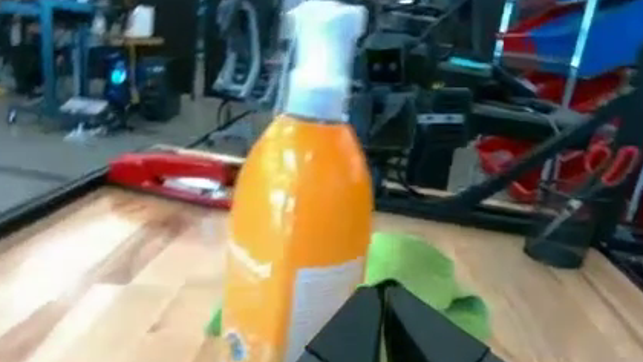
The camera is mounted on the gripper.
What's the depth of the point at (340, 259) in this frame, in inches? 11.4 inches
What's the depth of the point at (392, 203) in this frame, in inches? 32.2 inches
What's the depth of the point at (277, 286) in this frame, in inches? 11.2 inches
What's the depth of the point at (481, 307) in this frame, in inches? 19.9 inches
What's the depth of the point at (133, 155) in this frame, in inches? 30.1 inches
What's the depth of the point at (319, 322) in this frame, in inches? 11.6 inches
